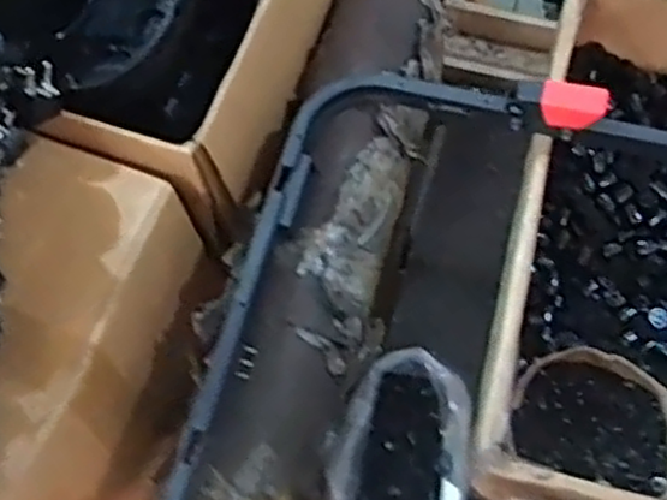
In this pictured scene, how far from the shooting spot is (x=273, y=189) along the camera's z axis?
75.4 cm

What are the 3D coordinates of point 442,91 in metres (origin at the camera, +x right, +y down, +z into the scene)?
(0.099, -0.144, 0.772)

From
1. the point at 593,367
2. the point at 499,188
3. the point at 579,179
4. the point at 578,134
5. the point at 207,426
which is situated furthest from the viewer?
the point at 499,188

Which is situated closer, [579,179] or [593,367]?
[593,367]

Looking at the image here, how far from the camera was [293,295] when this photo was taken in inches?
29.27

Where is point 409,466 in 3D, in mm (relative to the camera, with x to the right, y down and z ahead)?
(73, 208, 833)

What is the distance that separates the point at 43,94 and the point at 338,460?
0.402 metres

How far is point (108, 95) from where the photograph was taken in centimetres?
75.2

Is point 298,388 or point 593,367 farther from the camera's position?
point 593,367

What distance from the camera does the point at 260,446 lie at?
702mm

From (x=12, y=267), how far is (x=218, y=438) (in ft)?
0.704

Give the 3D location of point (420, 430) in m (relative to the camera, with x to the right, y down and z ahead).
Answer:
(0.085, 0.177, 0.845)

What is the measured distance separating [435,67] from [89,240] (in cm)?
36.2

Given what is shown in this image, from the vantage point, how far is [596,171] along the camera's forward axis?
91.5 centimetres

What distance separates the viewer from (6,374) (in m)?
0.673

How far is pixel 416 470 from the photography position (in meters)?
0.833

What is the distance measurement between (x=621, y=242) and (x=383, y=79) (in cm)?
32.8

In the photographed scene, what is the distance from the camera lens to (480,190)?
3.353ft

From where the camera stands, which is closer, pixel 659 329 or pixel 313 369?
pixel 313 369

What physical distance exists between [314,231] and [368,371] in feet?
0.466

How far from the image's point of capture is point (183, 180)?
2.428 ft

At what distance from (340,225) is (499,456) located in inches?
9.38

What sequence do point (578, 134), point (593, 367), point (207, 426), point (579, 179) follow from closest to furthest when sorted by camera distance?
point (207, 426)
point (578, 134)
point (593, 367)
point (579, 179)
